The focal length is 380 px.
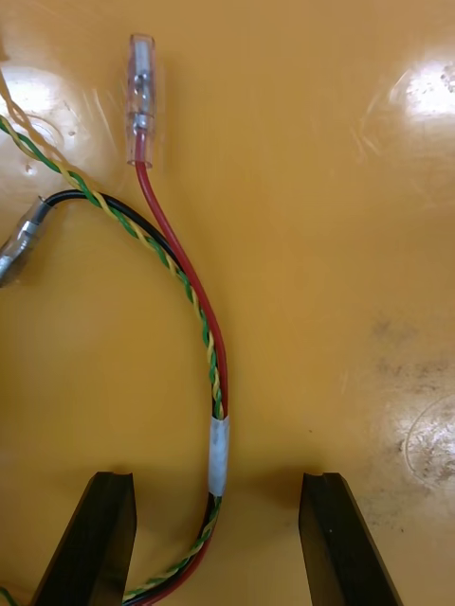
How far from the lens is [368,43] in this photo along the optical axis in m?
0.07

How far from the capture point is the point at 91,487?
0.09m

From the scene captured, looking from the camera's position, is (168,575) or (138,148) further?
(168,575)

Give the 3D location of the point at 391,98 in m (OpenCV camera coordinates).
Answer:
(0.036, -0.043, 0.077)

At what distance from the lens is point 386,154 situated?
80 mm

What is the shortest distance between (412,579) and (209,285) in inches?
4.36

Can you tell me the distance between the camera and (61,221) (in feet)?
0.28

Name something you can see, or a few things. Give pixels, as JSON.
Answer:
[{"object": "cable", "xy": [200, 311]}]

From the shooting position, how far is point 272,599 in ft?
0.38

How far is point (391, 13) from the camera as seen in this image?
0.07 metres

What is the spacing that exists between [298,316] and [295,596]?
9.2cm

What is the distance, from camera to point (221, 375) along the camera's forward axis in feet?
0.30

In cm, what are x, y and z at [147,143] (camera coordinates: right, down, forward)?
(-1.4, -3.2, 7.4)

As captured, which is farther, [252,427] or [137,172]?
[252,427]

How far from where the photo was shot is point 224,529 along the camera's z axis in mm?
108

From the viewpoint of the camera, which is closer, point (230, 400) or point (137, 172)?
point (137, 172)

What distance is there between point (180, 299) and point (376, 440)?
65mm

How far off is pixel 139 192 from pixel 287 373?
56mm
